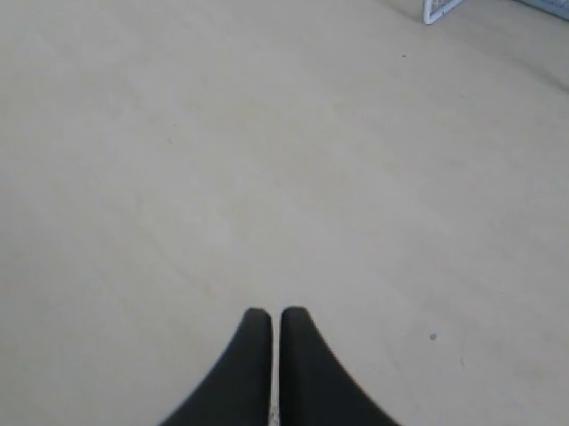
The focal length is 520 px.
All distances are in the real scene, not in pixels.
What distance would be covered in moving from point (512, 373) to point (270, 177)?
0.257 metres

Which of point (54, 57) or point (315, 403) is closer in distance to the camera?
point (315, 403)

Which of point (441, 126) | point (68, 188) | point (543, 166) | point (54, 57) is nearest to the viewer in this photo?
point (543, 166)

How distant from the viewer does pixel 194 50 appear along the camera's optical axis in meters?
0.616

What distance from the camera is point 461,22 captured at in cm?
56.2

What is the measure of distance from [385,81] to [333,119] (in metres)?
0.071

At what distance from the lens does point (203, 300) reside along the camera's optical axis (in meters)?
0.429

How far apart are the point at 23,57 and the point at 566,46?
25.00 inches

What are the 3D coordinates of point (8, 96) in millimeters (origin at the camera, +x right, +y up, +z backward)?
(-334, 142, -629)

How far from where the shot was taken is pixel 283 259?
43.8 cm

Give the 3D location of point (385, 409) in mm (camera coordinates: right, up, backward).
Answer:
(69, -135, -360)

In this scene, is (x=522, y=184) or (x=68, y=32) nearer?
(x=522, y=184)

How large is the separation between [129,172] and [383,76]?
27.9cm

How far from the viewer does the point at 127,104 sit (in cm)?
58.3

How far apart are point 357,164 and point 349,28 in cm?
19.8

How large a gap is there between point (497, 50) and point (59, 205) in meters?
0.467

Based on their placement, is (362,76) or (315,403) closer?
(315,403)

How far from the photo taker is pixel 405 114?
504mm

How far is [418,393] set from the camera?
362mm

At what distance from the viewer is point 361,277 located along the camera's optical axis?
417 millimetres

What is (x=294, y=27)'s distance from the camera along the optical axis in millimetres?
608

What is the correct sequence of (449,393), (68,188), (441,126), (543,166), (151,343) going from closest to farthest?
(449,393)
(151,343)
(543,166)
(441,126)
(68,188)

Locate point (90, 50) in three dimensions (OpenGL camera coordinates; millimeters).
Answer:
(-244, 205, -652)
